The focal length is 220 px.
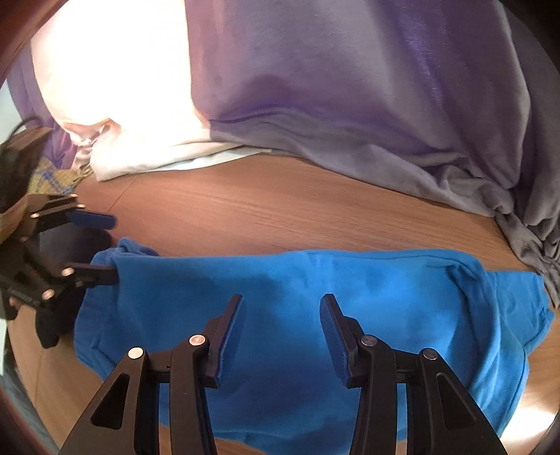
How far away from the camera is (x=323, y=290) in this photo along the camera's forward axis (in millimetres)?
169

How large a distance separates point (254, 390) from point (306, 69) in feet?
0.917

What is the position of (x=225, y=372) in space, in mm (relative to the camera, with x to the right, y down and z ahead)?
(-22, 51, 68)

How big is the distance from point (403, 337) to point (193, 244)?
0.231m

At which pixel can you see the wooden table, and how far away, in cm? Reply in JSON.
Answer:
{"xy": [280, 210], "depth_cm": 25.1}

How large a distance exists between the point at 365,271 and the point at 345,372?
0.391 ft

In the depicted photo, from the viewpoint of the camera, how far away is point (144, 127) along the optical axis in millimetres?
301

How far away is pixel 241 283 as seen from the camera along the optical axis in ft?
0.525

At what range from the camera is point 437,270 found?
16.3cm

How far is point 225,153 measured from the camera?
12.54 inches

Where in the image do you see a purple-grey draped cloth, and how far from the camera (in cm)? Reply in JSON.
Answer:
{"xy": [350, 87], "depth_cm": 17.3}

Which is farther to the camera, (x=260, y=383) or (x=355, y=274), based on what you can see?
(x=355, y=274)

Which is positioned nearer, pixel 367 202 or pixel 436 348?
pixel 436 348

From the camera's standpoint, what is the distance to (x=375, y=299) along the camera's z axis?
0.539ft

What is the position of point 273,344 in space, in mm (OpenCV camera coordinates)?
(-7, 78, 146)

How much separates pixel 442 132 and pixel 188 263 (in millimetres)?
338

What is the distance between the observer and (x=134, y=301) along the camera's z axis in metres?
0.140

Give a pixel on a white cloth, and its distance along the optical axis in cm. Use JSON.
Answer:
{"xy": [140, 140], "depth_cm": 31.7}

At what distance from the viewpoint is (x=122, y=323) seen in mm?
137

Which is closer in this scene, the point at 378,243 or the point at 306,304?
the point at 306,304
